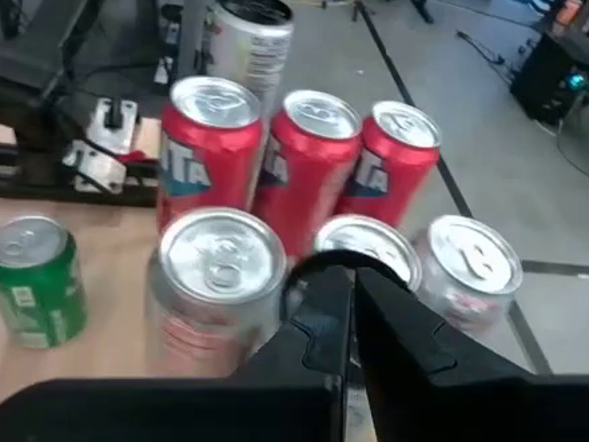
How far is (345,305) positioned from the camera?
82 mm

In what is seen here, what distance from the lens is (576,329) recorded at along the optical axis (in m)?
1.694

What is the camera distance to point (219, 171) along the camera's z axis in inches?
10.74

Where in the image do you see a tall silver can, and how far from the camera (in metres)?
(245, 39), 0.294 metres

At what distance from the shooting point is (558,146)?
9.041ft

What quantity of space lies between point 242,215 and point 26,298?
22.9 cm

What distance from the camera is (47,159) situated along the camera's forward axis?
48.4 cm

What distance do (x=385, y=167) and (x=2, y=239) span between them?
0.290 meters

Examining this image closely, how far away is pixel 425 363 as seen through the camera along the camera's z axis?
0.061 m

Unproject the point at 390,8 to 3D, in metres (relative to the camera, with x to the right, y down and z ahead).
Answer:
(0.873, -1.920, 3.839)

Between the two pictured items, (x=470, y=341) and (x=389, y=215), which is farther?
(x=389, y=215)

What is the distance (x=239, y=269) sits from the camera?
0.190 meters

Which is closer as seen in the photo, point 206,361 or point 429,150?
point 206,361

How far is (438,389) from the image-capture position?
54mm

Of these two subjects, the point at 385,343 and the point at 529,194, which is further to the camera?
the point at 529,194

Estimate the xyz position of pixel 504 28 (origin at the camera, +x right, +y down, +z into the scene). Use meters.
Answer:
(2.046, -1.875, 4.068)

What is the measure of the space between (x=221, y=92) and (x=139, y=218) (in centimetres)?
30.0
